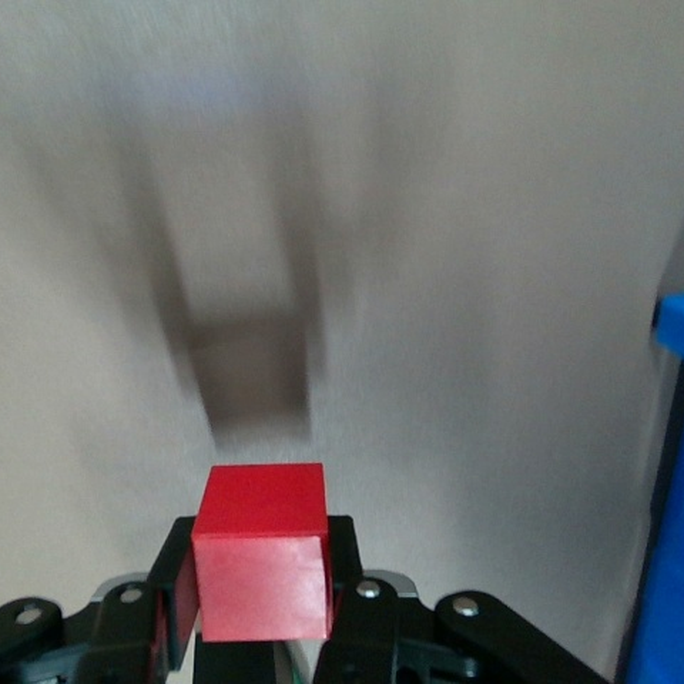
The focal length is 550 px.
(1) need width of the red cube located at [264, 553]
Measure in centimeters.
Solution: 3.4
